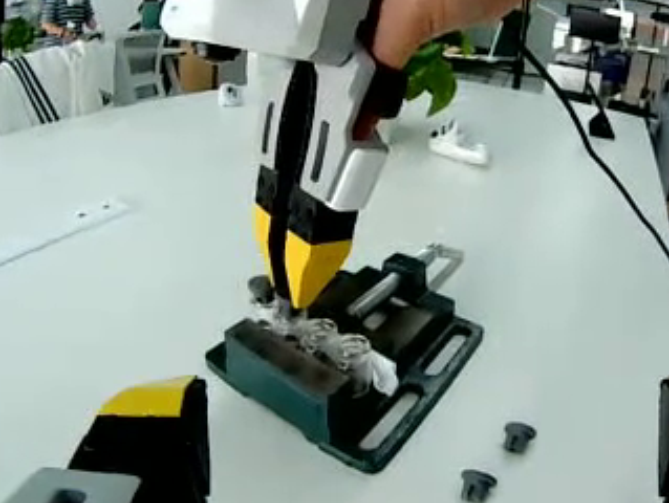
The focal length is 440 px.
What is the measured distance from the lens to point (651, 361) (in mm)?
272

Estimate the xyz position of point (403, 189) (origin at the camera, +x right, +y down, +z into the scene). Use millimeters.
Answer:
(90, -81, 564)

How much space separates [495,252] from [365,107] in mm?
316

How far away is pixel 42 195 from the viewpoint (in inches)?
19.20

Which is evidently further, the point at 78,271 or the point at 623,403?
the point at 78,271

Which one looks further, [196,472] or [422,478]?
[422,478]

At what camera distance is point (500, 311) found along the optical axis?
1.126 feet

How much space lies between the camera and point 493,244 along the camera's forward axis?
44.8cm

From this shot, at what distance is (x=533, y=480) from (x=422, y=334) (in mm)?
116

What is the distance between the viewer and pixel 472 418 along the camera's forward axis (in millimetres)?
248

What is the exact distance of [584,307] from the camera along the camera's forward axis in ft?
1.131

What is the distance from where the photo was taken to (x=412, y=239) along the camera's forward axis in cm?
44.7

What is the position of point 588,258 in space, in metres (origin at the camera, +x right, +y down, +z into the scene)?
(0.273, 0.015, 0.420)

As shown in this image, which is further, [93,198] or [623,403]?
[93,198]

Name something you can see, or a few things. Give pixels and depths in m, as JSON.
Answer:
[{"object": "vise", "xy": [351, 372], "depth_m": 0.223}]

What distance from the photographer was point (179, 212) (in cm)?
47.8

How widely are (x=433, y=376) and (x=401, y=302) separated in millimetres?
54

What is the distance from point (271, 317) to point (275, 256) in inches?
1.70
